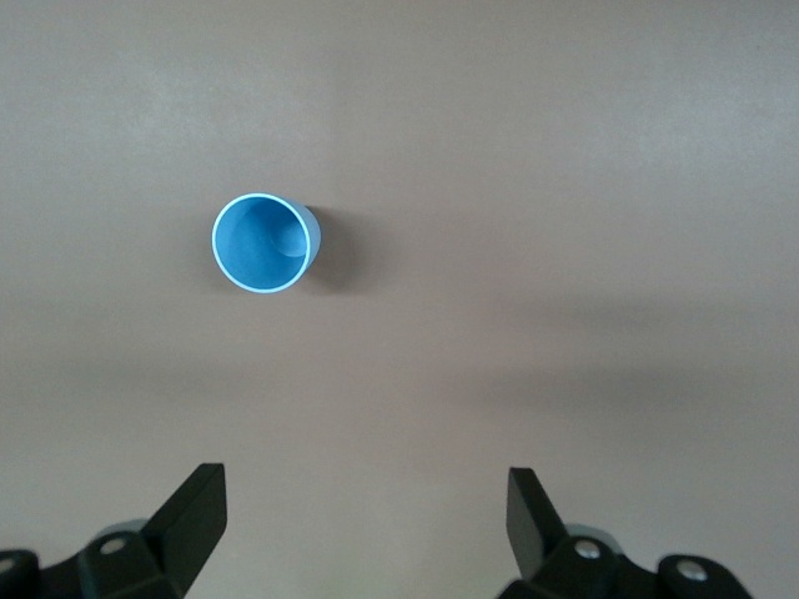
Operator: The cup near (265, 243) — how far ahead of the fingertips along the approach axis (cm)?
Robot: around 32.1 cm
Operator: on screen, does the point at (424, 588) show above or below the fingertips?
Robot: below
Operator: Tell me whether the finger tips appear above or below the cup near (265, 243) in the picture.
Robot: below
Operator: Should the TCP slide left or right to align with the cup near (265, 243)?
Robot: left
